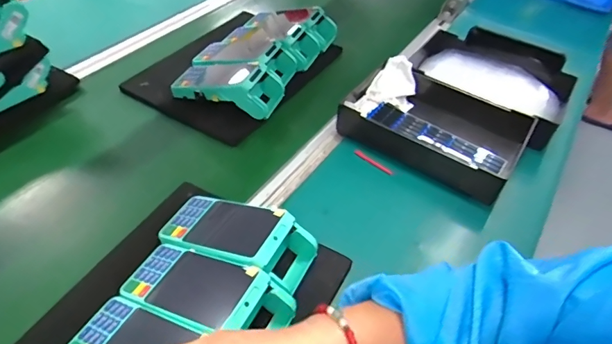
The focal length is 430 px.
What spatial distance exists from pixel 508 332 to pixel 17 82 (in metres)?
0.70

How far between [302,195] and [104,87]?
398mm

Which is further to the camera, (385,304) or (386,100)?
(386,100)

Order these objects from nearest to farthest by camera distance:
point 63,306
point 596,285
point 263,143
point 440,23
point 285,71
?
point 596,285
point 63,306
point 263,143
point 285,71
point 440,23

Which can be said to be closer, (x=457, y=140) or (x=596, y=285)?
(x=596, y=285)

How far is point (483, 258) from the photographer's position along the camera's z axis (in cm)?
35.5

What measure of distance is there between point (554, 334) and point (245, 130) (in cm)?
48.0

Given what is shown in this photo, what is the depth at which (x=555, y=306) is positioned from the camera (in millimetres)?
300

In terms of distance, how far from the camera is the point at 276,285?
42.6 cm

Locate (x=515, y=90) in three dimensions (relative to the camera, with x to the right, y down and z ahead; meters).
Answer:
(0.354, -0.138, 0.724)

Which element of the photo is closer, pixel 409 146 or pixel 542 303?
pixel 542 303

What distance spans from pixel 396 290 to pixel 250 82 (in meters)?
0.42

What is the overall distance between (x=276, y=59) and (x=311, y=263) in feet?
1.34

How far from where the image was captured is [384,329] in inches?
12.69

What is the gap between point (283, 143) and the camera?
0.68 meters

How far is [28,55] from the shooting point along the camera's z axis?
0.62 metres

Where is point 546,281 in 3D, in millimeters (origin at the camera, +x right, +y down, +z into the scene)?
(172, 79, 307)

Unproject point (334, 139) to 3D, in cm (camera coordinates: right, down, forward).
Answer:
(4.4, -5.0, 66.1)

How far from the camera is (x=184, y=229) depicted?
489 mm

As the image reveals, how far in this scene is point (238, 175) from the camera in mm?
659

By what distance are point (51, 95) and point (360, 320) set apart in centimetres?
63.6

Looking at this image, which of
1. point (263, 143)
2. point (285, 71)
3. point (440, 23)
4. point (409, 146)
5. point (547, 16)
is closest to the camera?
point (409, 146)

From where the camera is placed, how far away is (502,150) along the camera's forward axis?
2.265 ft
